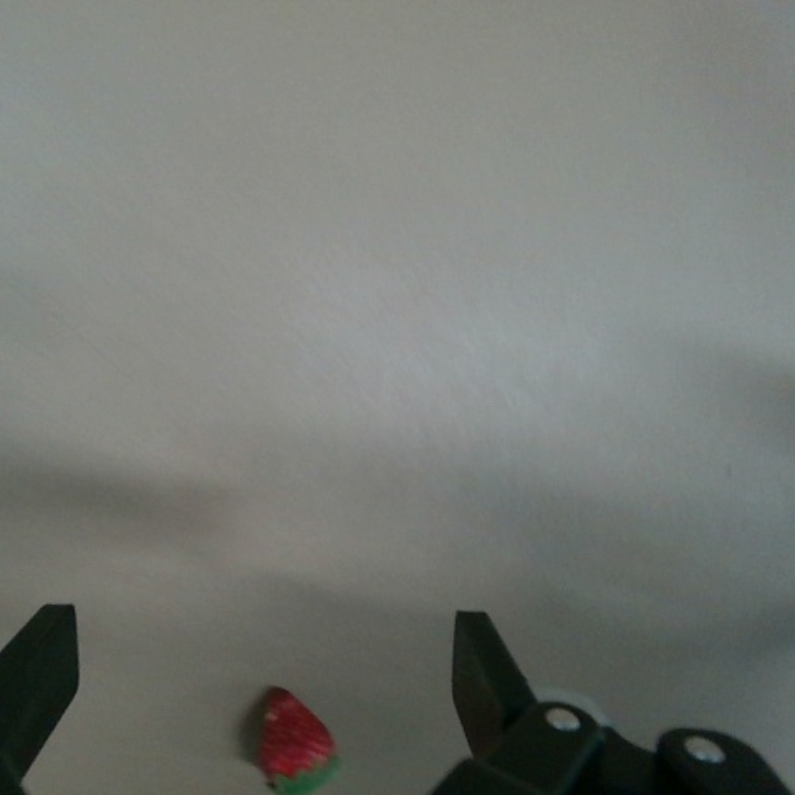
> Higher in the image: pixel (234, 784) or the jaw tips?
the jaw tips
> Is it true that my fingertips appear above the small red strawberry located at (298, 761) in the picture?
yes
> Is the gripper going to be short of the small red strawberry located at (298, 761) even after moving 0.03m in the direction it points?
yes
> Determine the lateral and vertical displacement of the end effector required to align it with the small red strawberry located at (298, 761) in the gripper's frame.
right: 0.007m and down: 0.076m
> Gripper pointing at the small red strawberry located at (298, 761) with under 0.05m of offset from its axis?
no
